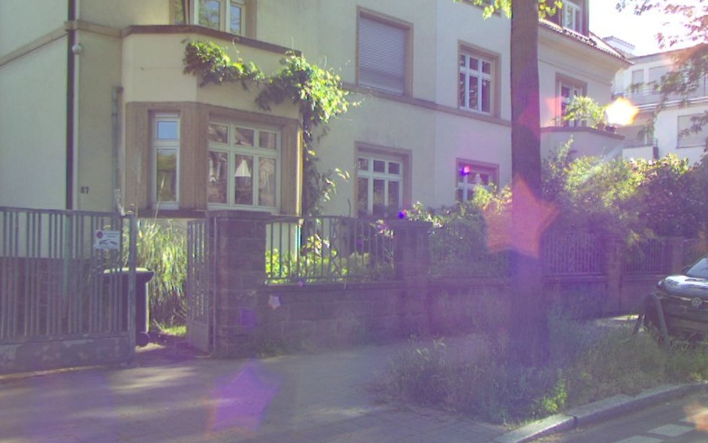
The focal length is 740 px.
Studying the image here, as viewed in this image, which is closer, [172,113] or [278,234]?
[172,113]

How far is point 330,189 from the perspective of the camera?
683 inches

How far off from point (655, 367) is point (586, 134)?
15505 mm

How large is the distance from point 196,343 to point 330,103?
7407 mm

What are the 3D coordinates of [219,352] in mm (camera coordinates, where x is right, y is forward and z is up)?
(-1662, 9082, -1557)

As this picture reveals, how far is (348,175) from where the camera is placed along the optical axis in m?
17.8

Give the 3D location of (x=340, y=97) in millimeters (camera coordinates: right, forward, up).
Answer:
(-335, 17624, 2796)

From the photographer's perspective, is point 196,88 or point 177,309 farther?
point 196,88

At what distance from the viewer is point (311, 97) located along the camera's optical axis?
14.8 meters

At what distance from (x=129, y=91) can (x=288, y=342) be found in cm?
612

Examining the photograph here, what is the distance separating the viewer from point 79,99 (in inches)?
513

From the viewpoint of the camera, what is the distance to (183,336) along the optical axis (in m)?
10.5

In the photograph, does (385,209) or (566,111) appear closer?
(385,209)

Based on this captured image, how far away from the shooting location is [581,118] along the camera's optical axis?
78.3 ft

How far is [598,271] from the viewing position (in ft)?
52.5

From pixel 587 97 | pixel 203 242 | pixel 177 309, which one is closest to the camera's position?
pixel 203 242

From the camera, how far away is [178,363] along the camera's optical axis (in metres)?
8.41

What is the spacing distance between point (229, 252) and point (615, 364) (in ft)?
15.4

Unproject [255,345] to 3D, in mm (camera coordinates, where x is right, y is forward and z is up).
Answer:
(-1269, 9373, -1524)

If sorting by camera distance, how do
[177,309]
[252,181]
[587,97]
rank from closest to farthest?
[177,309]
[252,181]
[587,97]

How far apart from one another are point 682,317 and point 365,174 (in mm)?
9933

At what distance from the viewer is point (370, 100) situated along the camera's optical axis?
18.3 metres

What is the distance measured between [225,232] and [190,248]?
1187mm
